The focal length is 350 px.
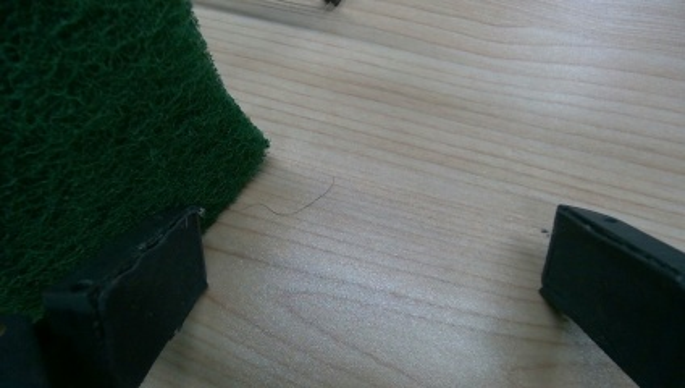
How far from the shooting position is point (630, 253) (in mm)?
61

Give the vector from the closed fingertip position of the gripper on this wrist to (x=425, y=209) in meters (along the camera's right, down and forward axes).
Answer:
(0.016, -0.002, -0.007)

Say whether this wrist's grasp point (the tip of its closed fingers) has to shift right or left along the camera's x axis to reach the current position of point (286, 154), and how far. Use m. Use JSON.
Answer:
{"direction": "left", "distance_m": 0.027}

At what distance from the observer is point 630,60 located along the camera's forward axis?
0.132 metres

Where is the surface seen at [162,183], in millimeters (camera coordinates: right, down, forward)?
(-38, -2, 74)

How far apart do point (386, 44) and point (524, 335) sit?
0.362 ft

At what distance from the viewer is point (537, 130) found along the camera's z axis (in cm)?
11.8

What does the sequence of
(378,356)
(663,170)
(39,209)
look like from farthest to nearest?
(663,170) > (378,356) > (39,209)

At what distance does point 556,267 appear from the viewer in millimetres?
78

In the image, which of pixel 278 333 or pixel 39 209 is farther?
pixel 278 333

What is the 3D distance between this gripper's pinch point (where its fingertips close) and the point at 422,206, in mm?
17

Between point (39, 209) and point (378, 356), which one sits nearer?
point (39, 209)

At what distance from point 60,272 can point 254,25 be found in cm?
11.6

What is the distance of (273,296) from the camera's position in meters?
0.095

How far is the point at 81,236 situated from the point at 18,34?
37 mm

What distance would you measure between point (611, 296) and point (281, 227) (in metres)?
0.079

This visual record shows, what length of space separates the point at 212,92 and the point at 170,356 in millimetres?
66

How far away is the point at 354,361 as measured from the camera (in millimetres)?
87

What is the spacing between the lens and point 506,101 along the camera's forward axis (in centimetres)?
12.4

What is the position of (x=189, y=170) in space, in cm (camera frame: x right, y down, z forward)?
(-3.4, -0.5, 7.9)

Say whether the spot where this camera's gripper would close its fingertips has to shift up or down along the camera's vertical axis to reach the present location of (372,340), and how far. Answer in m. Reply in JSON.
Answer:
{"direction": "down", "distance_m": 0.031}

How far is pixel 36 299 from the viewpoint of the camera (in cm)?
6.5

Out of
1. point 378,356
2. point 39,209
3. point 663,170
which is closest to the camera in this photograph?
point 39,209

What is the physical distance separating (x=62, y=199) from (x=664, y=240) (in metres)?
0.149

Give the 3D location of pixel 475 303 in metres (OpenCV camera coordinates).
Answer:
(0.036, 0.029, 0.093)

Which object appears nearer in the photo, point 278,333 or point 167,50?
point 167,50

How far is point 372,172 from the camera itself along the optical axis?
0.366ft
